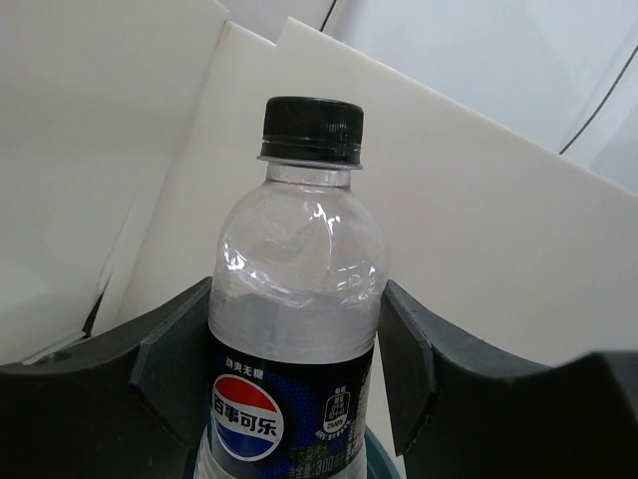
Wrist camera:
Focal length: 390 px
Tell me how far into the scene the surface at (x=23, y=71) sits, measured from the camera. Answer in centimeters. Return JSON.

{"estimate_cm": 34.2}

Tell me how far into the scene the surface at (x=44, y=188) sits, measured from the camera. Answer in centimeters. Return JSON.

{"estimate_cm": 42.6}

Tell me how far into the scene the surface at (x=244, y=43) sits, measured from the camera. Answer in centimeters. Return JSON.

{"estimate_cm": 54.8}

